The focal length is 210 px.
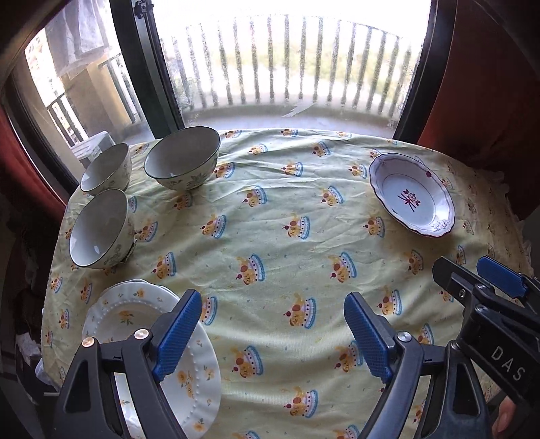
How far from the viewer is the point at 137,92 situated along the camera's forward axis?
385 millimetres

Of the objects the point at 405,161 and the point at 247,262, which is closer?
the point at 247,262

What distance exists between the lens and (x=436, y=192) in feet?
0.96

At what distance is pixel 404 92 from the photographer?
41.7 cm

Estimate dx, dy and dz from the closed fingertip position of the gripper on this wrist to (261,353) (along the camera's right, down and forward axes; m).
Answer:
(-0.012, 0.098, 0.078)

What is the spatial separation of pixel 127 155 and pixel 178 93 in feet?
1.15

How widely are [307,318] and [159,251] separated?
224 mm

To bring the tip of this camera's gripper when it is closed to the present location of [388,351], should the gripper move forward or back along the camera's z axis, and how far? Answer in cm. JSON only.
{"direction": "back", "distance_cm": 6.6}

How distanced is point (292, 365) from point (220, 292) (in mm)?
122

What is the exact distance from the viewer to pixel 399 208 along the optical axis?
0.958ft

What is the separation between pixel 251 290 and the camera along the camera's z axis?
246 mm

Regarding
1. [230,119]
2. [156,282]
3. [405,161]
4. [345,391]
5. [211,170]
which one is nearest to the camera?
[345,391]

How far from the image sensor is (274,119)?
577mm

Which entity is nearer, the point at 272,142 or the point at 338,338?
the point at 338,338

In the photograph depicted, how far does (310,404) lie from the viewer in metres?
0.18

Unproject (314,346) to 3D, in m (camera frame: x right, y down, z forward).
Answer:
(0.048, 0.126, 0.210)

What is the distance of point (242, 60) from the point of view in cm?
40.5

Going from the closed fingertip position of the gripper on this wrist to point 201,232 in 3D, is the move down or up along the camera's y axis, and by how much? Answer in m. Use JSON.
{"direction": "up", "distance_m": 0.040}

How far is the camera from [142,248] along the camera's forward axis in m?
0.28

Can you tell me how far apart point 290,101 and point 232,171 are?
0.35 m

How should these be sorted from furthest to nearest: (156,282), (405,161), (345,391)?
1. (405,161)
2. (156,282)
3. (345,391)

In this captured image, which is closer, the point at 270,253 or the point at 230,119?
the point at 270,253

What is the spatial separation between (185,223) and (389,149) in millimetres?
434

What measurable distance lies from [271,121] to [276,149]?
299mm

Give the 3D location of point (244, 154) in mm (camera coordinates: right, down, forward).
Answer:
(-50, -148, 356)

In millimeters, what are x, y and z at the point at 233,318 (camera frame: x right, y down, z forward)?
(-46, 98, 229)

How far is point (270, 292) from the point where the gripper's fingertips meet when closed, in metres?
0.12
